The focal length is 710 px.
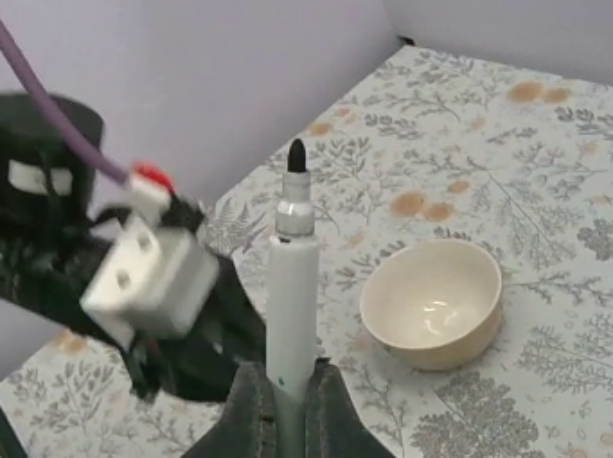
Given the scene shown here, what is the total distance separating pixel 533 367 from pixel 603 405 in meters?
0.062

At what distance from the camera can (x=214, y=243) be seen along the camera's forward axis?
843mm

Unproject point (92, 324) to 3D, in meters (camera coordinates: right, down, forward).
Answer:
(-0.117, 0.052, 0.384)

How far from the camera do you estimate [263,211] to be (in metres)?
0.848

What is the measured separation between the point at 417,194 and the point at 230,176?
29.4 centimetres

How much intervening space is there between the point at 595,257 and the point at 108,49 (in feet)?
1.821

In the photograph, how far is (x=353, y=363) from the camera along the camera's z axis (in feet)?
2.044

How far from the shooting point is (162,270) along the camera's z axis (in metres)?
0.311

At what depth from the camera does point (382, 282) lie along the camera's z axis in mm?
603

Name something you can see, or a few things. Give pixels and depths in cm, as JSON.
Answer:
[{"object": "black-tipped pen", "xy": [295, 273], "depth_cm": 12.4}]

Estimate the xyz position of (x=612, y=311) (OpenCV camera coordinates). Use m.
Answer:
(0.244, 0.066, 0.560)

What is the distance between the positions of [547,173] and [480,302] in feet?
0.639

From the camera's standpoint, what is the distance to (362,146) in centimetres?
86.9

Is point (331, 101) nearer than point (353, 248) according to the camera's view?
No

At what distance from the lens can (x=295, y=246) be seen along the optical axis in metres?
0.124

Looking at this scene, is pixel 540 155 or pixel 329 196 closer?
pixel 540 155

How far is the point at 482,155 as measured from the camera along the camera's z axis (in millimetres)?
766

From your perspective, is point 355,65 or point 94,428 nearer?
point 94,428
